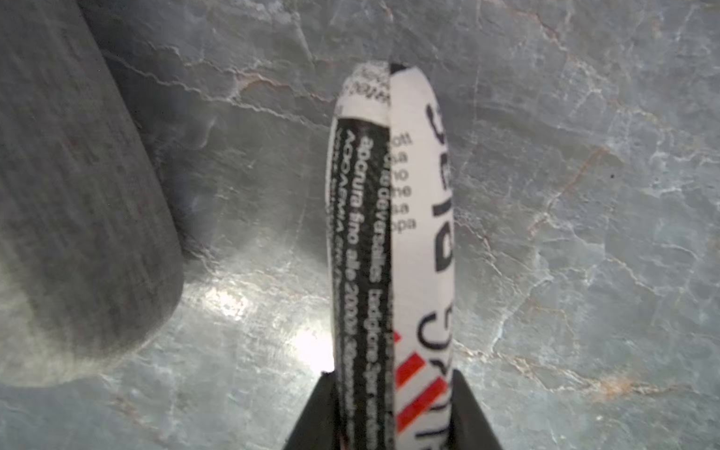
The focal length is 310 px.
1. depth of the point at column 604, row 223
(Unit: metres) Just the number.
0.122
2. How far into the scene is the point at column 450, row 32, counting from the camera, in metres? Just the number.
0.108
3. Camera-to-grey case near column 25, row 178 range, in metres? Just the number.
0.071
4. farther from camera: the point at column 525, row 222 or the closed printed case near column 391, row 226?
point at column 525, row 222
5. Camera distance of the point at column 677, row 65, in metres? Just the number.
0.108
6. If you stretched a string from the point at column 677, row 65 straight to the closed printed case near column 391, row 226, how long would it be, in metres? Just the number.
0.135
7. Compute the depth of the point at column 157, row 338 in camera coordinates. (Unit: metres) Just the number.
0.136
